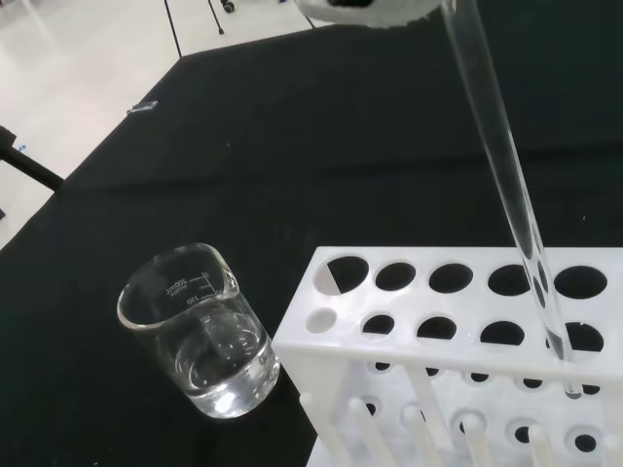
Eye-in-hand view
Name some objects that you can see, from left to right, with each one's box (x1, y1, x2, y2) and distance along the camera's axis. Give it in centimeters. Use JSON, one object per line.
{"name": "clear glass beaker", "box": [118, 243, 279, 418], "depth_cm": 39.8}
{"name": "small clear plastic object", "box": [127, 100, 159, 115], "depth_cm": 84.2}
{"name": "white plastic test tube rack", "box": [274, 247, 623, 467], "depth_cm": 26.7}

